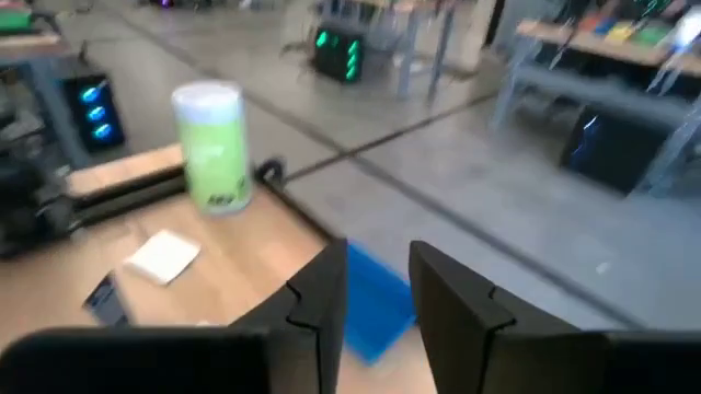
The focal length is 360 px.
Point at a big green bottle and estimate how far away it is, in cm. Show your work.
Location: (215, 148)
Opposite edges: (203, 80), (229, 211)
Apparent size = sqrt((229 - 203)**2 + (211 - 80)**2) = 134 px
Physical size ~ 22.7 cm
Depth = focal length * physical size / apparent size = 360 * 22.7 / 134 = 61.0 cm
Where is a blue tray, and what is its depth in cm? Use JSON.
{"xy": [372, 301], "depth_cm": 52.3}
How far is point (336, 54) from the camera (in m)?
3.491
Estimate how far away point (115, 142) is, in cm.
228.1
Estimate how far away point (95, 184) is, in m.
0.674
